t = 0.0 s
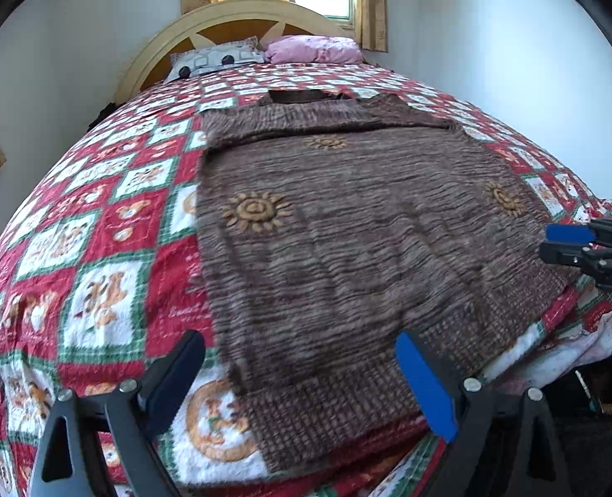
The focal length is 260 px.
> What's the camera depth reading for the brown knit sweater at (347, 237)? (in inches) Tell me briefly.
Depth: 7.2 inches.
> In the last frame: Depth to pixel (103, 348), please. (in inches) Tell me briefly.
Close to 4.7 inches.
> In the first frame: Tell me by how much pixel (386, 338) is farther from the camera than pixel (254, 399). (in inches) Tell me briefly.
Roughly 0.8 inches farther from the camera.
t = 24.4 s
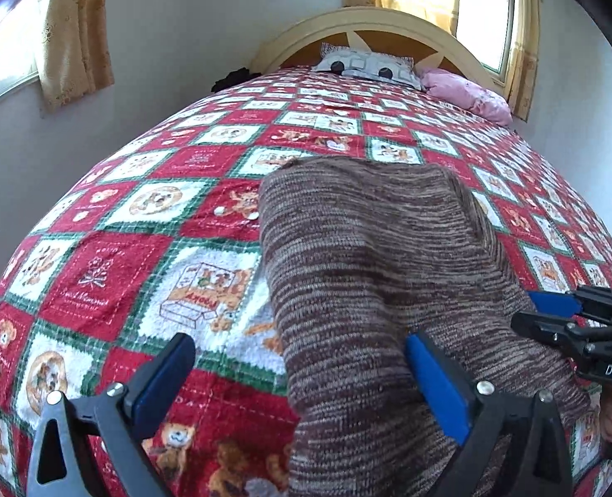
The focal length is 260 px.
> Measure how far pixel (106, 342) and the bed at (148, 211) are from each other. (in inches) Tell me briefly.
Somewhere around 5.1 inches.
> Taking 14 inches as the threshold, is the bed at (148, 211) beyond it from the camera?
no
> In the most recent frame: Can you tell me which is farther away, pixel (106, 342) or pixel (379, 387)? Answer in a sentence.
That's pixel (106, 342).
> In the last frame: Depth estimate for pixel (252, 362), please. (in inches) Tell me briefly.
Somewhere near 4.8 inches.
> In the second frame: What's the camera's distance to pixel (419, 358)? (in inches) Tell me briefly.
Roughly 3.3 inches from the viewpoint.
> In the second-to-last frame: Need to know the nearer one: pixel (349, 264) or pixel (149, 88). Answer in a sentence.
Pixel (349, 264) sits closer.
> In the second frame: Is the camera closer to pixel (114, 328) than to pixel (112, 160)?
yes
